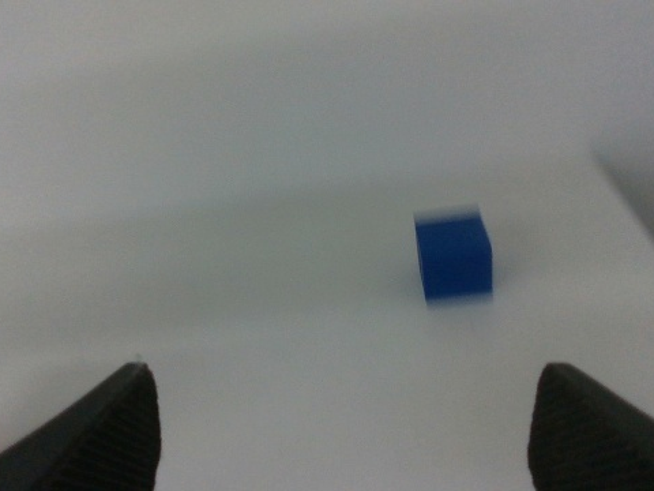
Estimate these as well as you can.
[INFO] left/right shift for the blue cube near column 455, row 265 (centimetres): 9.7 to the right
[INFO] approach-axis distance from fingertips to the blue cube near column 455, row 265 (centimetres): 31.4
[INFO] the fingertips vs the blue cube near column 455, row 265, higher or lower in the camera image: lower
